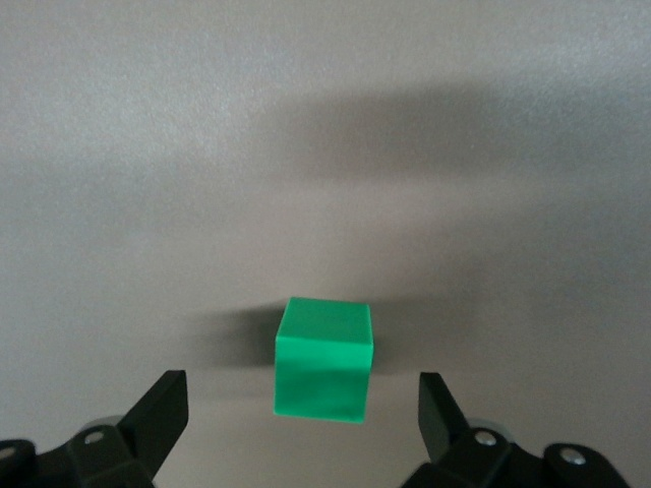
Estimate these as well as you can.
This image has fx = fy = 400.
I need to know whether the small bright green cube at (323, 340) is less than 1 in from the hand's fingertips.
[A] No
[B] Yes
[A]
